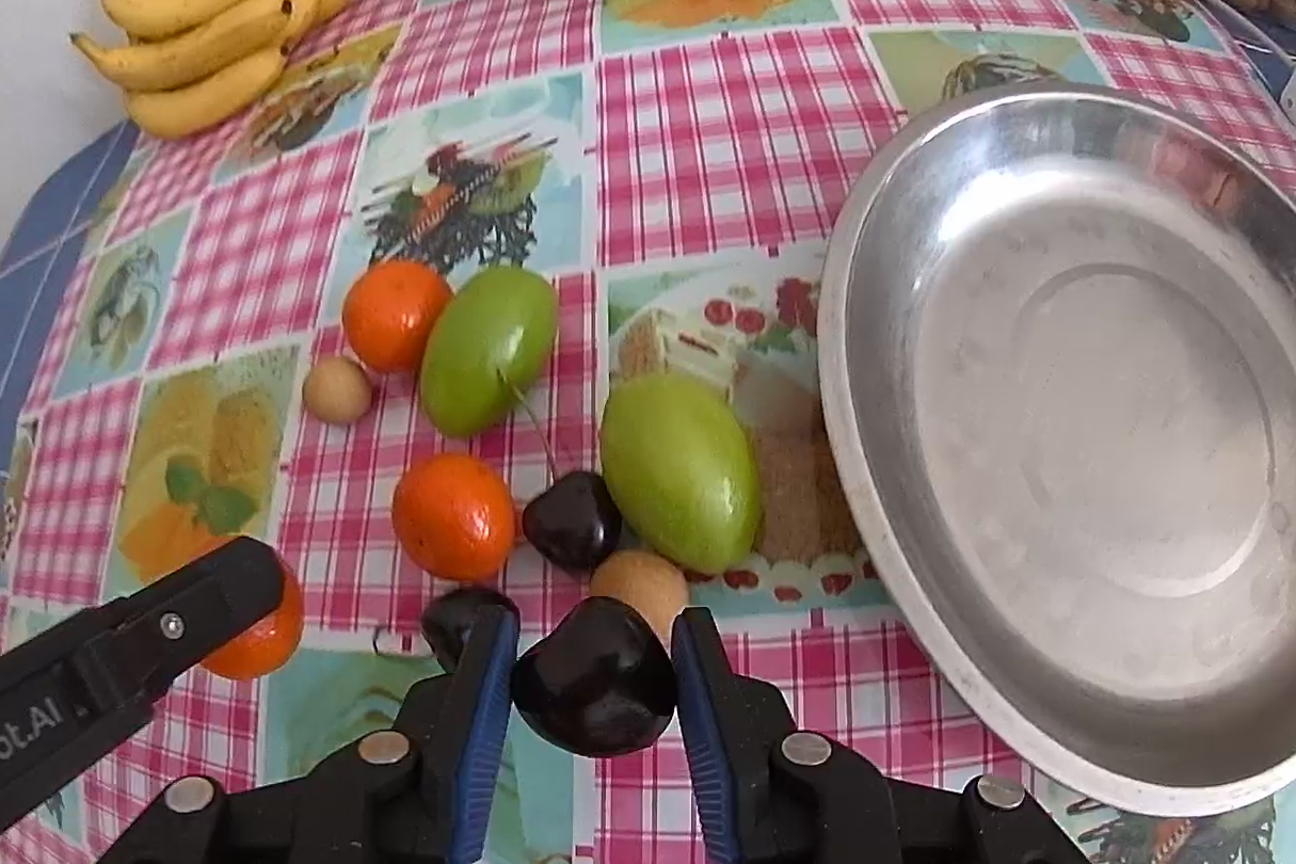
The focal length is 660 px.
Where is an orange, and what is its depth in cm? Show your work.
Position in the image: (393, 309)
Edges: (366, 364), (414, 262)
Span in the image = √((414 − 366)² + (364 − 262)²) = 113 px
True span ≈ 3.8 cm
Depth = focal length × true span / span in the image = 660 × 3.8 / 113 = 22.2 cm
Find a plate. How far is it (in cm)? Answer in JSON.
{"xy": [1116, 405], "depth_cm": 15.3}
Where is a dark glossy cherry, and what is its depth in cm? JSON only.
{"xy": [594, 685], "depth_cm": 10.4}
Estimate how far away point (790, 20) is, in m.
0.243
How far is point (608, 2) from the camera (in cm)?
28.4
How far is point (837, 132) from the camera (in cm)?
21.6
